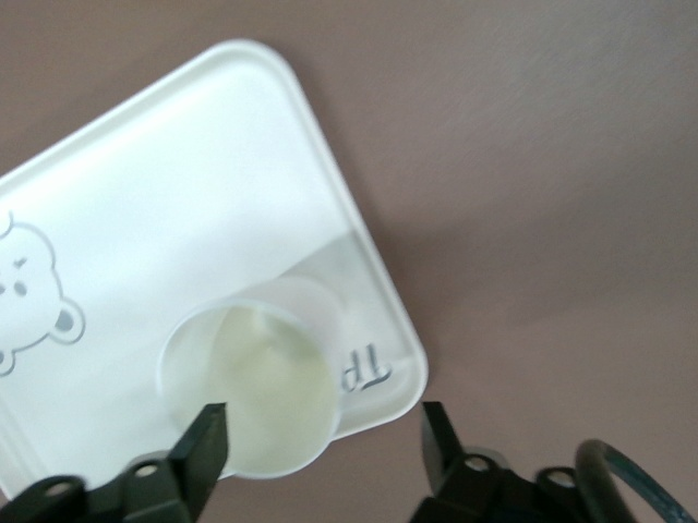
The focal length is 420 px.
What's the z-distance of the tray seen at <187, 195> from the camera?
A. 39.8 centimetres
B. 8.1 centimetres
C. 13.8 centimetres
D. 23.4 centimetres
D. 23.4 centimetres
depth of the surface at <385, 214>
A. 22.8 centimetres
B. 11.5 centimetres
A. 22.8 centimetres
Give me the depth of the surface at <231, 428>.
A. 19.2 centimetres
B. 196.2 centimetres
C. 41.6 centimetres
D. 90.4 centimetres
A. 19.2 centimetres
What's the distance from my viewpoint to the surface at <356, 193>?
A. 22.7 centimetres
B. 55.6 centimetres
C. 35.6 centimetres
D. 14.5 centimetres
A. 22.7 centimetres
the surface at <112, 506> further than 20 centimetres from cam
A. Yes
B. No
B. No
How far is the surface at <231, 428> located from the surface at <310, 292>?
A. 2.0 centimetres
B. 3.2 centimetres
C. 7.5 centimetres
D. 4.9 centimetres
C. 7.5 centimetres
